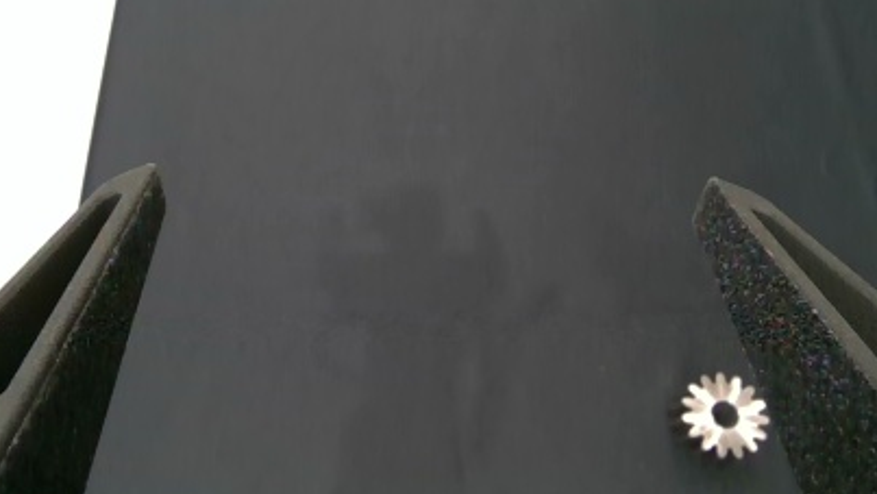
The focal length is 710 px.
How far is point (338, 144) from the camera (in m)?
0.56
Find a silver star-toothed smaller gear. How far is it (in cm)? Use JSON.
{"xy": [727, 421], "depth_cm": 44.6}
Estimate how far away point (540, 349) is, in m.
0.48
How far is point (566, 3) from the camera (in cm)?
60.2
